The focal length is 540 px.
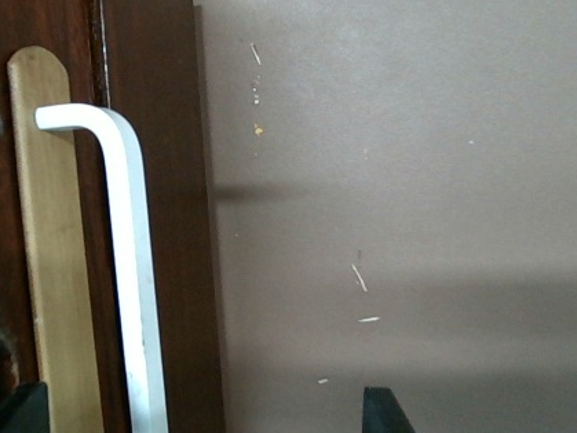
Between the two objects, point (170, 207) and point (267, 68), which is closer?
point (170, 207)

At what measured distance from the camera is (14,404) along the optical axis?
13.1 centimetres

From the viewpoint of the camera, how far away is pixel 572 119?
0.277m

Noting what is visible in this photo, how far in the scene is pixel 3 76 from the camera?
152 millimetres

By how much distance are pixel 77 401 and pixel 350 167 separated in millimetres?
189

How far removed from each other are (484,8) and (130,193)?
0.710ft

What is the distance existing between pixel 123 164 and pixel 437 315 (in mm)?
207

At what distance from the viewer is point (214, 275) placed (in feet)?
1.075

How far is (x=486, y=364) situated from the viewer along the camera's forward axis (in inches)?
11.81

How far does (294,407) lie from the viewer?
327 millimetres

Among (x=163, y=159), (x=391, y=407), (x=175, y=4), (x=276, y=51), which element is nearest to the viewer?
(x=391, y=407)

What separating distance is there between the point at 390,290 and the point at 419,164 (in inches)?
2.82

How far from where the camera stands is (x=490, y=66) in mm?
283

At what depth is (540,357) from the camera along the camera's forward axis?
0.963 feet

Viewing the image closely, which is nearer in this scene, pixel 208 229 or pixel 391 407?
pixel 391 407

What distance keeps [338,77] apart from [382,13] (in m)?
0.041

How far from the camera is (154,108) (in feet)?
0.817

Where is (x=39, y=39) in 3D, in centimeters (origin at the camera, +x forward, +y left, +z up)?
(17.0, 8.4, 5.9)

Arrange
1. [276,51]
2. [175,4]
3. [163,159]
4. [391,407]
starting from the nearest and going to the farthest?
[391,407]
[163,159]
[175,4]
[276,51]

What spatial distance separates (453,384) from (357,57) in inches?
7.39

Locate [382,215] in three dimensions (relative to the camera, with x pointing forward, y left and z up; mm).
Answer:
(303, -52, 1)

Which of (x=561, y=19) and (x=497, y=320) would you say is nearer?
(x=561, y=19)

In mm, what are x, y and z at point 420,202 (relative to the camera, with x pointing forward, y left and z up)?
(298, -71, 8)
